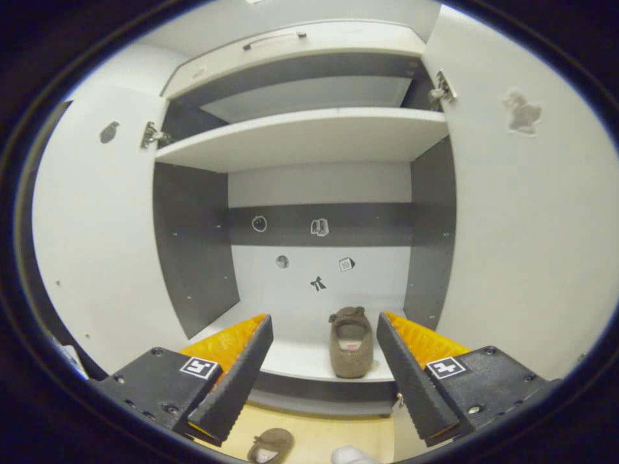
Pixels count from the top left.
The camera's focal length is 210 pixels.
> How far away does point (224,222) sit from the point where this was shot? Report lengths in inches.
Depth: 21.7 inches.
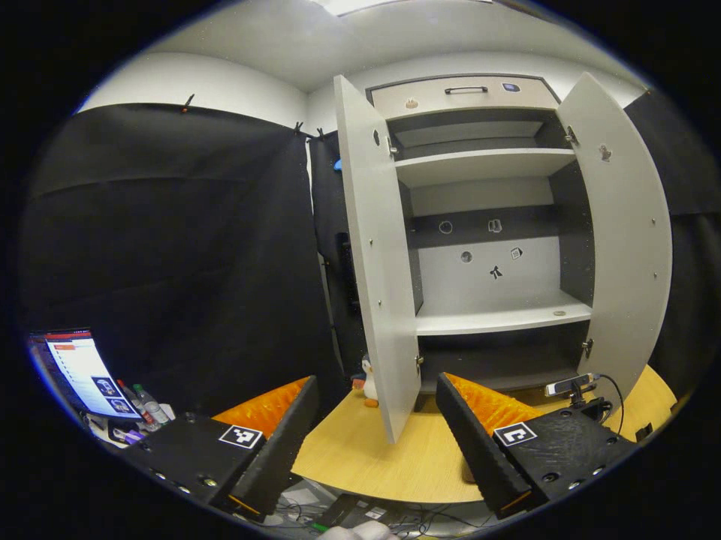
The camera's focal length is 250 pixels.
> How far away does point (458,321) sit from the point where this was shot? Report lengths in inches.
Depth: 22.4 inches.
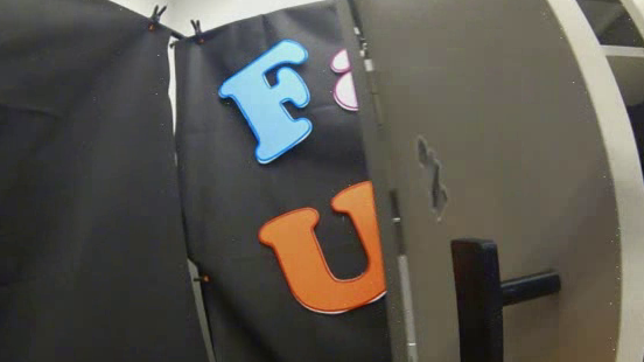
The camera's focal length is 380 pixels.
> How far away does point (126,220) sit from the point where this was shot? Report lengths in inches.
Depth: 29.6 inches.
